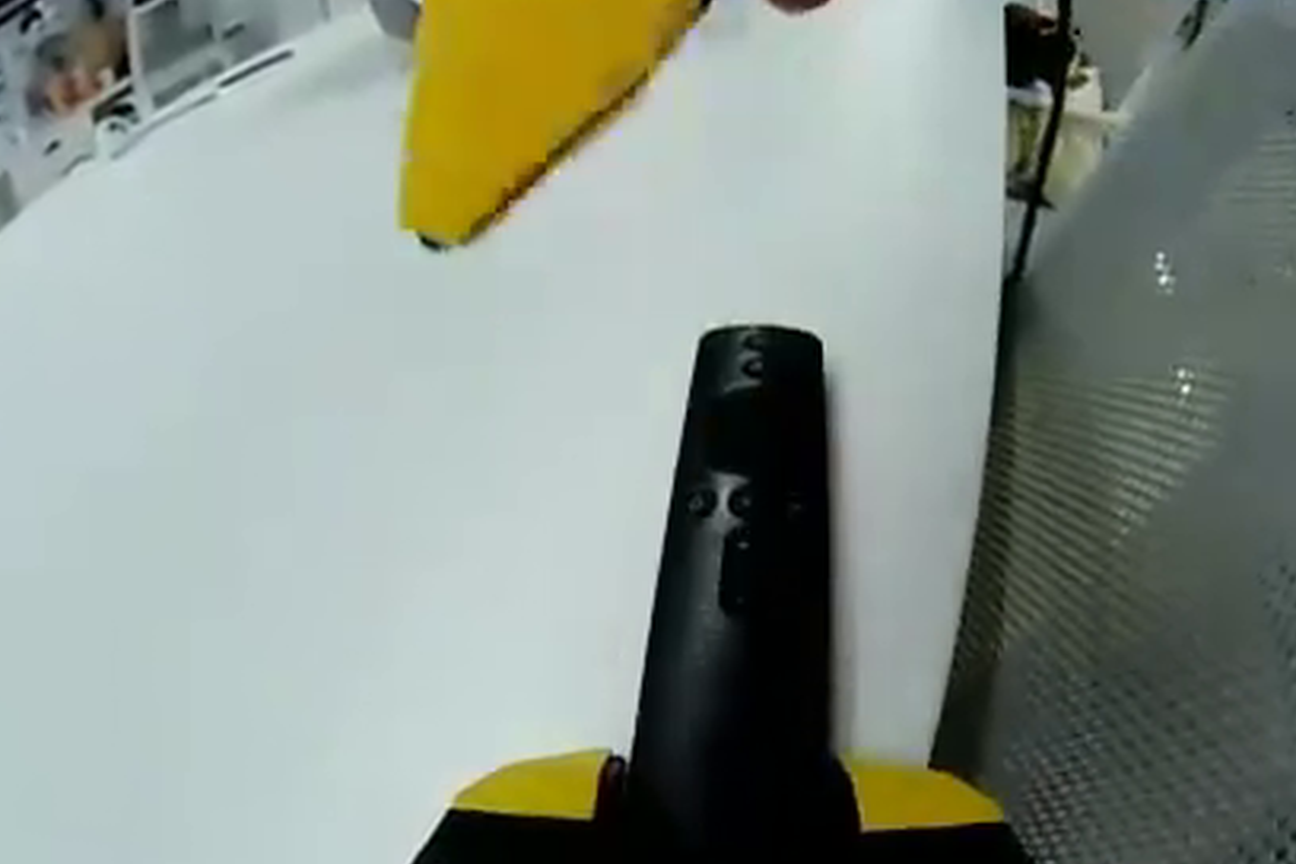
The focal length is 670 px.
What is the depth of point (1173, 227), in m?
0.16
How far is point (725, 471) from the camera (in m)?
0.14
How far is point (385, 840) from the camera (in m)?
0.11
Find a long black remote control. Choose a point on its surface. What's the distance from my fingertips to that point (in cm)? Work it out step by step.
Where the fingertips would meet: pixel (719, 679), depth ≈ 12.4 cm
Long black remote control: pixel (732, 792), depth ≈ 10.0 cm
Ahead = object depth − fingertip depth = 10.0 − 12.4 = -2.4 cm
Right of the fingertips ≈ 0.2 cm
Down from the fingertips ≈ 1.1 cm
Distance = √(ahead² + right² + down²) = √((-2.4)² + 0.2² + 1.1²) = 2.6 cm
